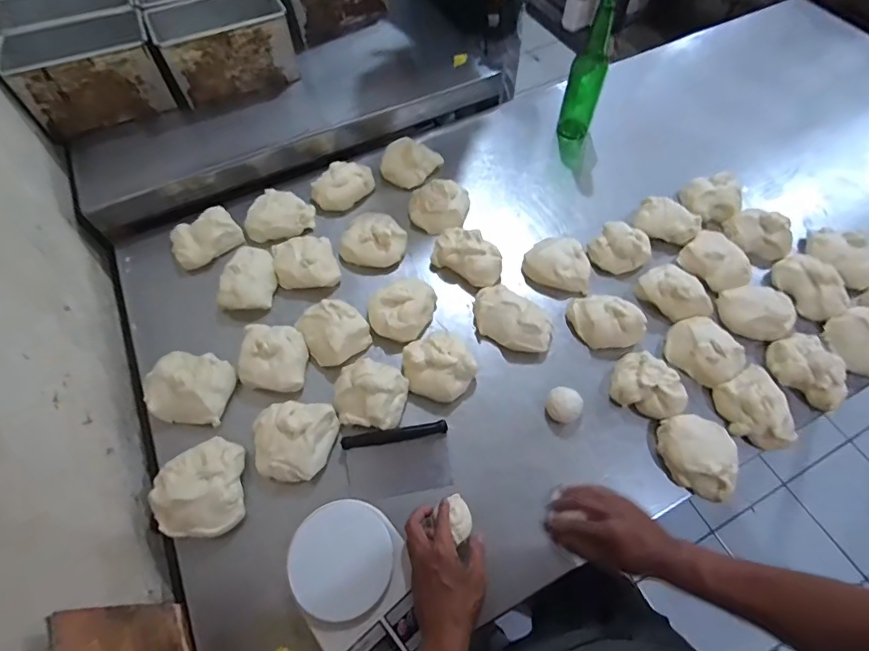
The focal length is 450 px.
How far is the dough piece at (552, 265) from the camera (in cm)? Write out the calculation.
Opposite edges: (522, 266), (591, 266)
True size ≈ 12.7 cm
Size in the image = 591 - 522 = 69 px
Distance from the camera = focal length × true size / size in the image = 450 × 12.7 / 69 = 82.8 cm
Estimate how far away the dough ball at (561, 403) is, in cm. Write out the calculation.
Opposite edges: (544, 405), (583, 405)
True size ≈ 6.0 cm
Size in the image = 583 - 544 = 39 px
Distance from the camera = focal length × true size / size in the image = 450 × 6.0 / 39 = 69.2 cm
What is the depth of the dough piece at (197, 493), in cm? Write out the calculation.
Opposite edges: (215, 436), (215, 537)
True size ≈ 14.4 cm
Size in the image = 537 - 436 = 101 px
Distance from the camera = focal length × true size / size in the image = 450 × 14.4 / 101 = 64.2 cm
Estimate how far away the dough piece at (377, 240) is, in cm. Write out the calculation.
Opposite edges: (340, 240), (407, 240)
True size ≈ 12.8 cm
Size in the image = 407 - 340 = 67 px
Distance from the camera = focal length × true size / size in the image = 450 × 12.8 / 67 = 86.0 cm
